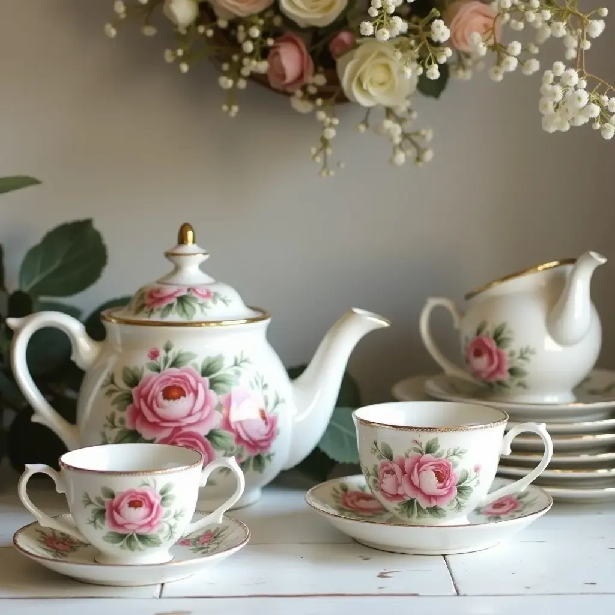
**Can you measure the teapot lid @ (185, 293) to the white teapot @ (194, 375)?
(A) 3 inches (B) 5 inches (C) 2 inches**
(C) 2 inches

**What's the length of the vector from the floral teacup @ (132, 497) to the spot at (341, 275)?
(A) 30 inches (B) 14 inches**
(B) 14 inches

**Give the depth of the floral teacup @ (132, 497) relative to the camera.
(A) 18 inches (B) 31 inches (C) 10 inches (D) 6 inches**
(B) 31 inches

